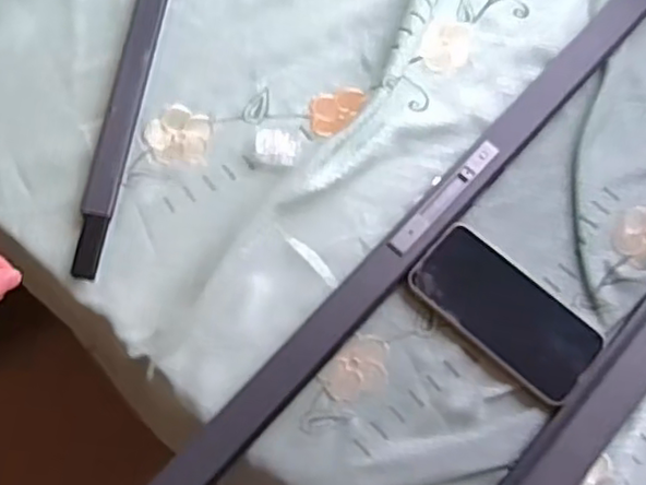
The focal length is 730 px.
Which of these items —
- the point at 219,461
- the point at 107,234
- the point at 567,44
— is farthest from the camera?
the point at 567,44

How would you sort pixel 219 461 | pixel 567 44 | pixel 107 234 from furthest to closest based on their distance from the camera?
pixel 567 44 > pixel 107 234 > pixel 219 461

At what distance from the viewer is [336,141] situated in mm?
639

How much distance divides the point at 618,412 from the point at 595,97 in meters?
0.299

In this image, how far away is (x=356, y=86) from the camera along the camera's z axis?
68.4 centimetres

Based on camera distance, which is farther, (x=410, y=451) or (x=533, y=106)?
(x=533, y=106)

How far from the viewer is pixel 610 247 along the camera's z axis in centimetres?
64.3

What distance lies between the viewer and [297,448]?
576 millimetres

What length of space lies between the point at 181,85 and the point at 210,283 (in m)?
0.199

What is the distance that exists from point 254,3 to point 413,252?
299 millimetres

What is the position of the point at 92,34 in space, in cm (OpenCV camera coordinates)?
(-22.2, -20.0, 69.7)

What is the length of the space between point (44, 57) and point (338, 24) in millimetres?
283

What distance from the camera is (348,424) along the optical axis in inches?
23.04

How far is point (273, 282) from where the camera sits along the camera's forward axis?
0.617m

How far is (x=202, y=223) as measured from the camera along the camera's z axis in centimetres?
63.2

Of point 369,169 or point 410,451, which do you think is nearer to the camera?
point 410,451

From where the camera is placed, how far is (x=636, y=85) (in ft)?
2.306

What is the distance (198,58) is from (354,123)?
167 mm

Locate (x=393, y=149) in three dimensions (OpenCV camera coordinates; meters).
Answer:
(0.064, -0.085, 0.665)

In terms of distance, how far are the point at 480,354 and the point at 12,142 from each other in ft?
1.480

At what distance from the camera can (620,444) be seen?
57.1 centimetres

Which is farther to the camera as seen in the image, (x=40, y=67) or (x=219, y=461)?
(x=40, y=67)

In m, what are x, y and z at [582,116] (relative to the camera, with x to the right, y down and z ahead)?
(0.244, -0.119, 0.686)
